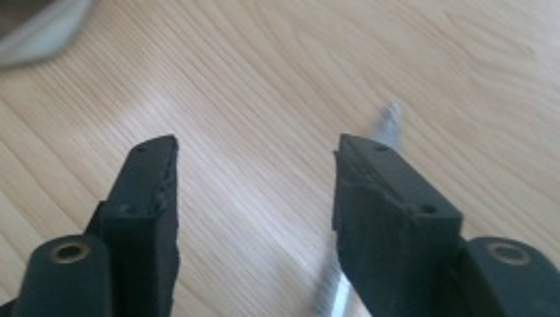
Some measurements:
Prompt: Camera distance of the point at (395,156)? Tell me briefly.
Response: The point at (395,156) lies at roughly 95 mm from the camera.

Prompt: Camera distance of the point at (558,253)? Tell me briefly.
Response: The point at (558,253) lies at roughly 159 mm from the camera.

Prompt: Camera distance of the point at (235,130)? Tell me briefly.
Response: The point at (235,130) lies at roughly 167 mm from the camera.

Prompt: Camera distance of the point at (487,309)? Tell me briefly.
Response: The point at (487,309) lies at roughly 65 mm from the camera.

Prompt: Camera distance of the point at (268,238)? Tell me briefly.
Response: The point at (268,238) lies at roughly 152 mm from the camera.

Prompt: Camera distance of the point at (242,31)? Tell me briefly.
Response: The point at (242,31) lies at roughly 187 mm from the camera.

